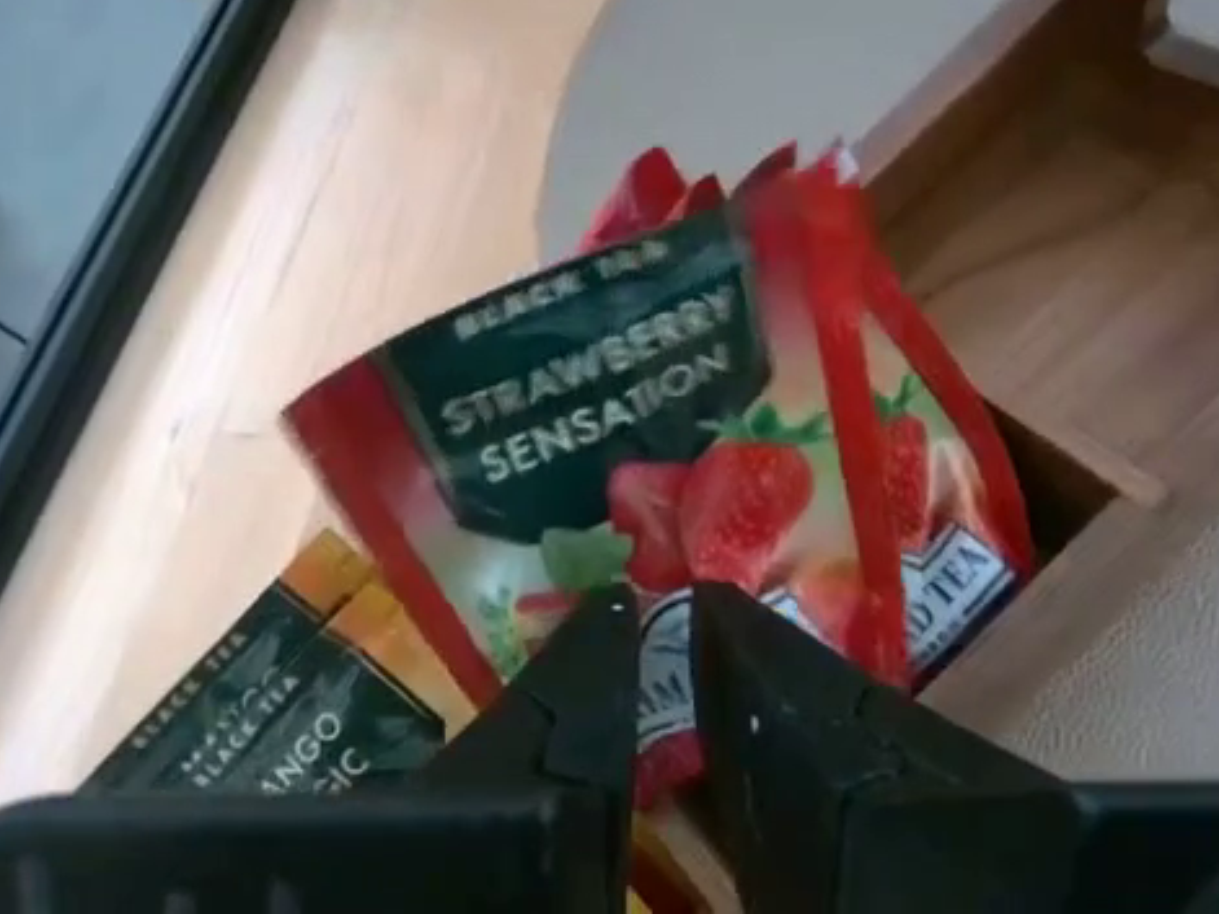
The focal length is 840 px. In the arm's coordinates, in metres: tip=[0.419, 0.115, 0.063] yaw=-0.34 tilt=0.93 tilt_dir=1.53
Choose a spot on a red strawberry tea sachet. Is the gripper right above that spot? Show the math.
Red strawberry tea sachet: at (645, 449)
Going straight down, the gripper lands at: (654, 602)
Gap right in the picture ≈ 0.003 m
Gap up in the picture ≈ 0.015 m
Picture right, in the arm's axes = (cos(yaw), sin(yaw)) = (cos(-0.34), sin(-0.34)) = (0.943, -0.333)
Picture up, in the arm's axes = (-sin(yaw), cos(yaw)) = (0.333, 0.943)
Move = gap right * picture right + gap up * picture up = 0.003 * (0.943, -0.333) + 0.015 * (0.333, 0.943) = (0.008, 0.013) m
New position = tip + move = (0.419, 0.115) + (0.008, 0.013) = (0.427, 0.128) m
Length of the move = sqrt(0.008^2 + 0.013^2) = 0.015 m
Lined up (within 0.02 m)? 0.015 < 0.02, so yes
